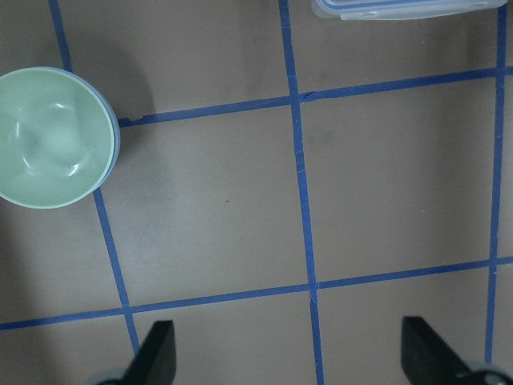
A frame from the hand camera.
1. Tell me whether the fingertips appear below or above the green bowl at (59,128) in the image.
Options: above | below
below
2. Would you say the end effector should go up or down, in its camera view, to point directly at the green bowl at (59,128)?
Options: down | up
up
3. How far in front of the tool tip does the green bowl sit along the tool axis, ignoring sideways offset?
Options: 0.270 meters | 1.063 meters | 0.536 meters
0.270 meters
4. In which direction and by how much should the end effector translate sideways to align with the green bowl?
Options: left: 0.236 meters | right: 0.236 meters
left: 0.236 meters
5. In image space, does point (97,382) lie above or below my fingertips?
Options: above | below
below
